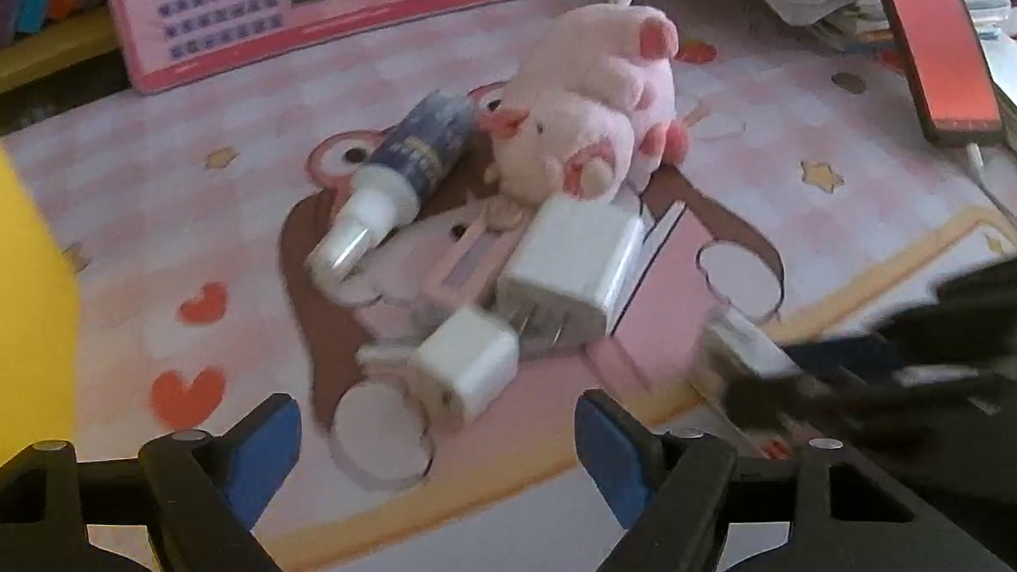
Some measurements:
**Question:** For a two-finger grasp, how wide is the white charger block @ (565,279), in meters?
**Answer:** Best guess: 0.044 m.

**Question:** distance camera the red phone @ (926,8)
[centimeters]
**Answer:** That's 29.6 cm.

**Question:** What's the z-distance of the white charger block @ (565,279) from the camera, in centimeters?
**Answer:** About 22.6 cm from the camera.

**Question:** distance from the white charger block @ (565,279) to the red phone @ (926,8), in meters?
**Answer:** 0.315 m

